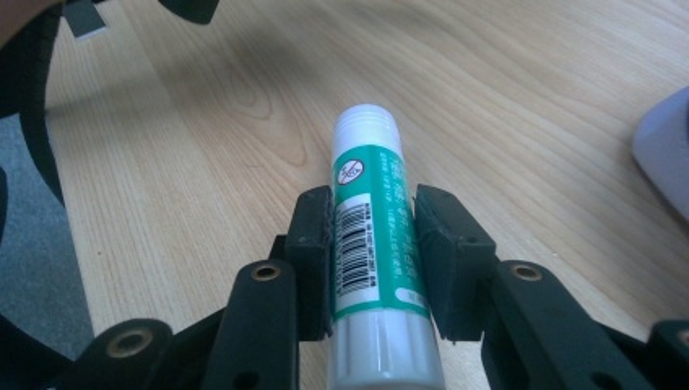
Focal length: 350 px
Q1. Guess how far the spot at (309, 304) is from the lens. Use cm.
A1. 7.4 centimeters

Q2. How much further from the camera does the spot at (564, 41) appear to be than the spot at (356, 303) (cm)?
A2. 11.8 centimeters

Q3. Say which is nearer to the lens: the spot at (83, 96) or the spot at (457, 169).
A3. the spot at (457, 169)

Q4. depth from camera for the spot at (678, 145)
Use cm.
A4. 11.0 centimeters

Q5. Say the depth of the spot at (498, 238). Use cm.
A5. 13.1 centimeters

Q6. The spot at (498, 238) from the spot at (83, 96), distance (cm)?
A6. 22.5 centimeters

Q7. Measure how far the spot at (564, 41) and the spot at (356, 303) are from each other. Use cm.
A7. 19.7 centimeters

